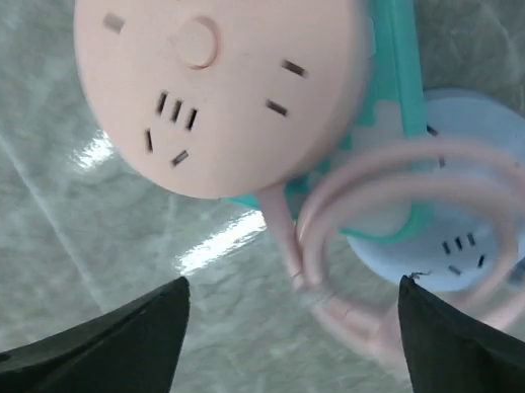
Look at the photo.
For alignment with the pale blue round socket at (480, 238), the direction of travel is right.
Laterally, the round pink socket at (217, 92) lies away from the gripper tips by 2.5 cm to the left.
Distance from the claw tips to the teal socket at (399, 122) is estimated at 7.4 cm.
